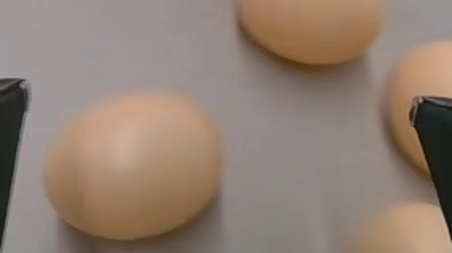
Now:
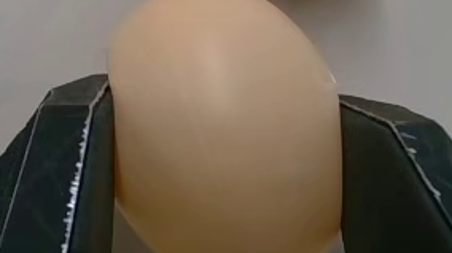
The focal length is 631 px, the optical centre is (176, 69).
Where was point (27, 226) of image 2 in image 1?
on the gripper
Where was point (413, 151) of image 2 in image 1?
on the gripper
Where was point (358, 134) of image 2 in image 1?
on the gripper
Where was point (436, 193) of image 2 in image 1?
on the gripper
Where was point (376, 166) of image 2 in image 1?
on the gripper
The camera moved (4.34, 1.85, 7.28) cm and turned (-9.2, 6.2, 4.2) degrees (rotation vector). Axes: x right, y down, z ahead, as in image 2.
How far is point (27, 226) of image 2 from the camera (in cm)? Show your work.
In image 1: it moves with the camera, so can't triangulate
Depth ≈ 6.2 cm
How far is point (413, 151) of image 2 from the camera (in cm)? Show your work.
In image 1: it moves with the camera, so can't triangulate
Depth ≈ 7.3 cm
